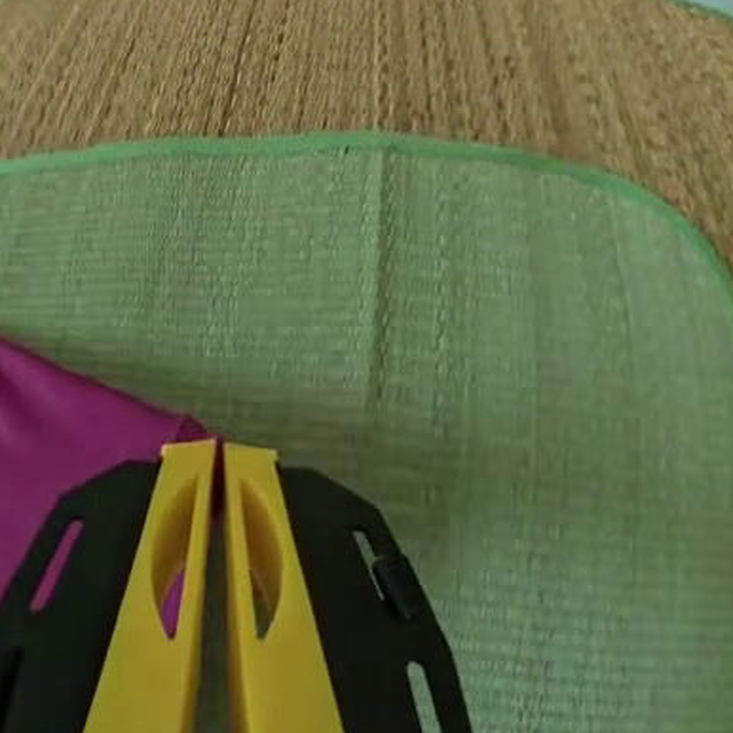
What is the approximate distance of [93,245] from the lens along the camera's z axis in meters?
0.352

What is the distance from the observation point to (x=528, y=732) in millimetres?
239

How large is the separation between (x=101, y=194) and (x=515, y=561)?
1.244 feet

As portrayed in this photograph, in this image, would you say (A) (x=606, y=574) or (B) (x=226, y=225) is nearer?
(A) (x=606, y=574)

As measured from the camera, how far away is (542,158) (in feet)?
1.272

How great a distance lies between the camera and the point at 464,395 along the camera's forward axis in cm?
31.1

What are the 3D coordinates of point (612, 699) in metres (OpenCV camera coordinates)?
(0.146, 0.167, 0.247)

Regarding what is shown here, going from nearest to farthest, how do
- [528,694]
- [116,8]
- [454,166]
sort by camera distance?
1. [528,694]
2. [454,166]
3. [116,8]

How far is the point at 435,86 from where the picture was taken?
420 millimetres

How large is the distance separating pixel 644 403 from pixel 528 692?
6.97 inches

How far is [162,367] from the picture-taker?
31.3 centimetres

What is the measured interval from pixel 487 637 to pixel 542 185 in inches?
11.62

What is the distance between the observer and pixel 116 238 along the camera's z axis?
0.354 metres

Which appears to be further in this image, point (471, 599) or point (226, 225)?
point (226, 225)

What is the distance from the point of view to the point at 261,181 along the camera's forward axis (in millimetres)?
374

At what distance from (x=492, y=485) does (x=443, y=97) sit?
30.1 cm

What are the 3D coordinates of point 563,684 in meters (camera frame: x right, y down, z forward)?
(0.115, 0.158, 0.249)

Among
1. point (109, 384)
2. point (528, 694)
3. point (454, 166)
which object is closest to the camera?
point (528, 694)

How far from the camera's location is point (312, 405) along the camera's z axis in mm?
304

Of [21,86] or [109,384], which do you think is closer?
[109,384]

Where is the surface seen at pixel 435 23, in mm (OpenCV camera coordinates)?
(82, -314, 459)

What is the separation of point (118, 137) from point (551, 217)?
339 millimetres

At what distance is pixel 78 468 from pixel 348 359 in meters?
0.172
